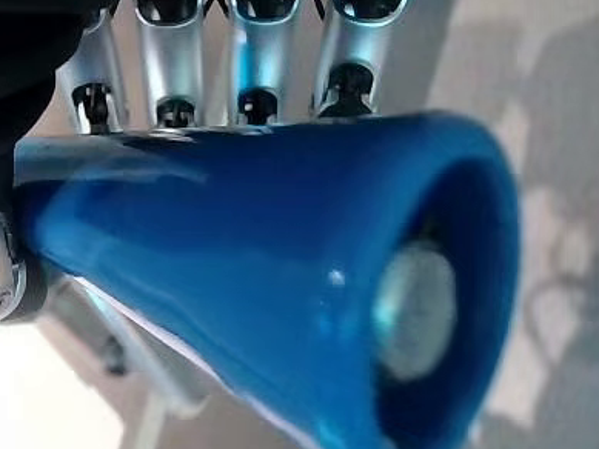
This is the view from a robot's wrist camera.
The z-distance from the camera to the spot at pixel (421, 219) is 6.4 cm.
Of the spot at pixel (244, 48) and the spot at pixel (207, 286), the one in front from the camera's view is the spot at pixel (207, 286).
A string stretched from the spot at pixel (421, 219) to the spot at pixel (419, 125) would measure 1.2 cm.
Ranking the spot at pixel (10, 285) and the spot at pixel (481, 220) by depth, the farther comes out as the spot at pixel (10, 285).
